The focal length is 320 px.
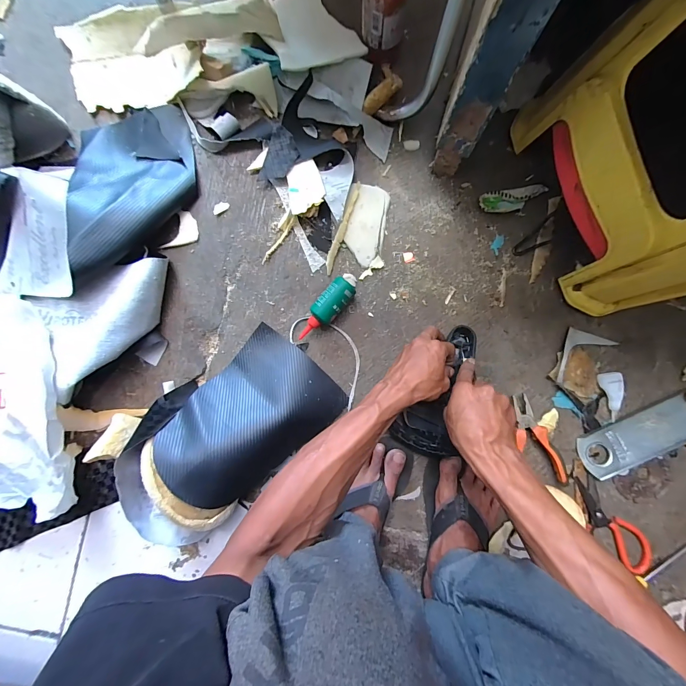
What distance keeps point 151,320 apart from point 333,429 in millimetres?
358

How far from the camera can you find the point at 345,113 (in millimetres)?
521

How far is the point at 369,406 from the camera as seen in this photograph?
1.330ft

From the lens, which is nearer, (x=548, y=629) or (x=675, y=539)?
(x=548, y=629)

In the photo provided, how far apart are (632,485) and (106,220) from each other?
0.954 metres

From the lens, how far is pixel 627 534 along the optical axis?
540mm

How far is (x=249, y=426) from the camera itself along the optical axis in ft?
1.635

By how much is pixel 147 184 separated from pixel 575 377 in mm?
775

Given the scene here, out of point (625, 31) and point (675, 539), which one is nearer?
point (625, 31)

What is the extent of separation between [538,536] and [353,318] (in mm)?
374

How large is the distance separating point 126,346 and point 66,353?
0.091 meters

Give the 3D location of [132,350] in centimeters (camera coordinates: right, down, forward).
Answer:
(-35.0, 1.3, 53.3)

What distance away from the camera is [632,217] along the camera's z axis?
383mm

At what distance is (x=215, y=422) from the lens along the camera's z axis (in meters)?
0.496

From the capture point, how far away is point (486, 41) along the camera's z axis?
32.2cm

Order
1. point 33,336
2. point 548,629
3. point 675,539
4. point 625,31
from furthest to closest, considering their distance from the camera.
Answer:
point 675,539 → point 33,336 → point 625,31 → point 548,629

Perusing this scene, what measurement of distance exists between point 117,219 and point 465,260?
1.841ft

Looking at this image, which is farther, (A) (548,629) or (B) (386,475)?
(B) (386,475)

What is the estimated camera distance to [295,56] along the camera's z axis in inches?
20.08

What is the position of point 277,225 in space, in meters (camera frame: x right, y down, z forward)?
(-0.112, -0.201, 0.548)

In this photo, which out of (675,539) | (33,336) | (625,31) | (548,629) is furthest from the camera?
(675,539)

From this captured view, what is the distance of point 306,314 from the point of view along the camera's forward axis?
1.814ft

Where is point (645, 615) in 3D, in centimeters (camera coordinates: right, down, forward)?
(24.6, 22.2, 26.1)
